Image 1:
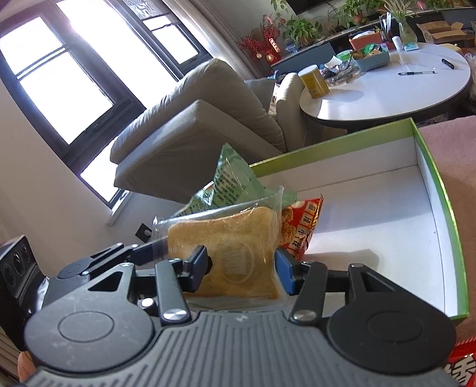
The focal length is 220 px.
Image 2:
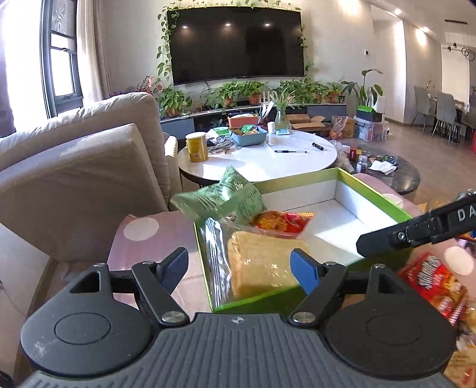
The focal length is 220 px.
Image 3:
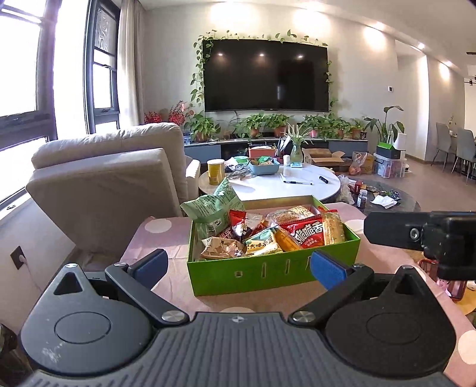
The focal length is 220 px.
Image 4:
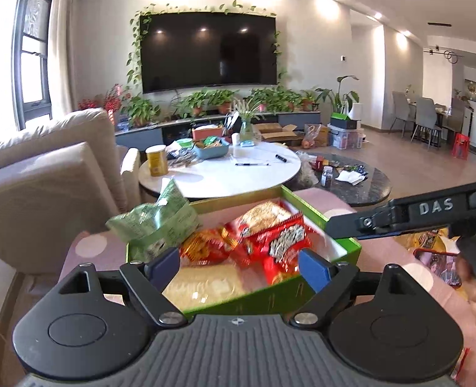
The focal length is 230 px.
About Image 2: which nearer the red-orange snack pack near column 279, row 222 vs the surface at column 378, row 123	The red-orange snack pack near column 279, row 222
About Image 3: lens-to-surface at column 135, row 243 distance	46 centimetres
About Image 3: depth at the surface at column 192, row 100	241 centimetres
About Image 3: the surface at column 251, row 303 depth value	31 centimetres
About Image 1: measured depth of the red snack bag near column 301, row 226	21 centimetres
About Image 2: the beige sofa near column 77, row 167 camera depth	37 centimetres
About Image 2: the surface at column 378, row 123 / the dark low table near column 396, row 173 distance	190 centimetres
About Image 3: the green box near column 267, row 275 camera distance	32 centimetres
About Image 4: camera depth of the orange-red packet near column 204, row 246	30 centimetres
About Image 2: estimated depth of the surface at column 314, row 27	214 centimetres
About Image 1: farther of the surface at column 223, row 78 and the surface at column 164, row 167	The surface at column 164, row 167
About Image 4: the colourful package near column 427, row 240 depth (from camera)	43 centimetres
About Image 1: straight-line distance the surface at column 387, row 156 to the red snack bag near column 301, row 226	14 centimetres
